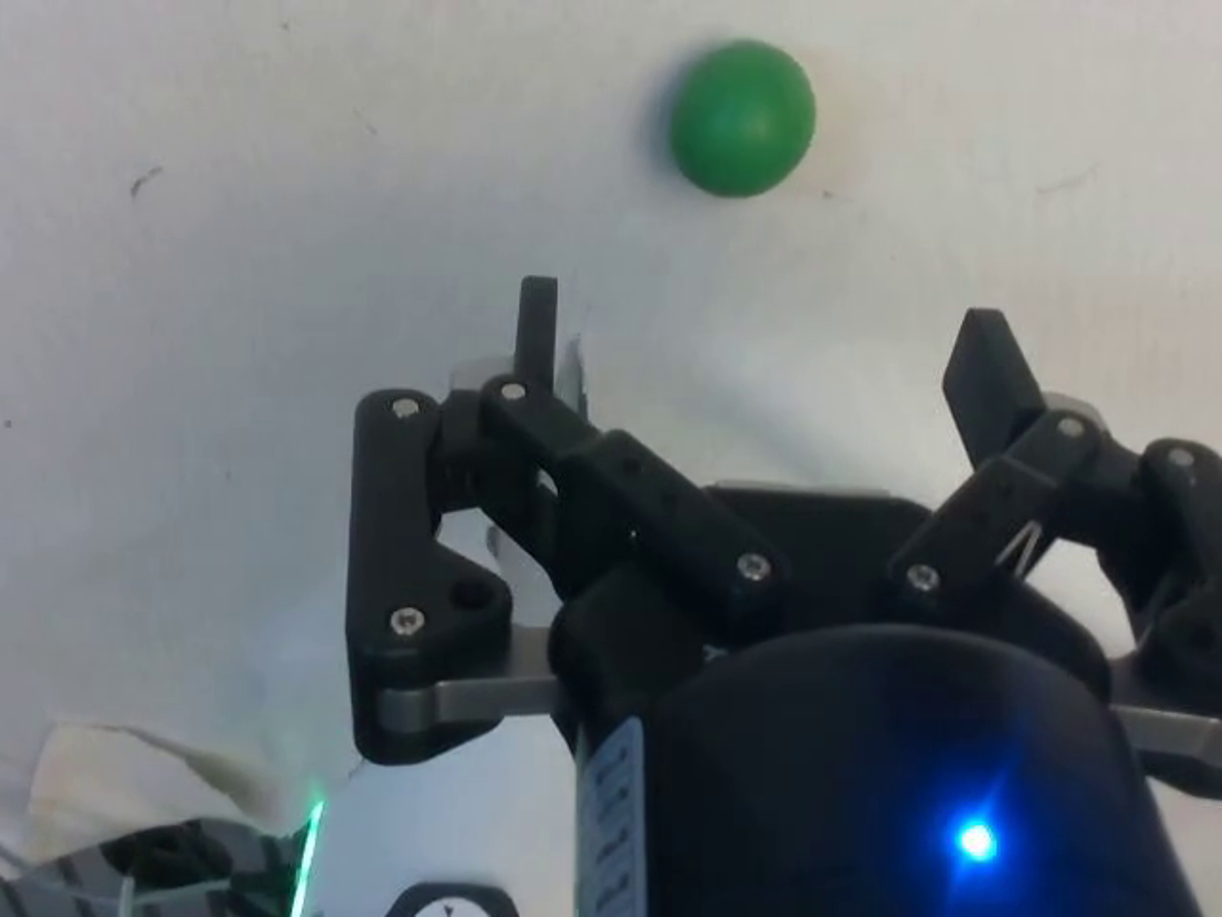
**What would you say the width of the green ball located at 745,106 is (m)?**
0.040

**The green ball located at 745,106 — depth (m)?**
0.324

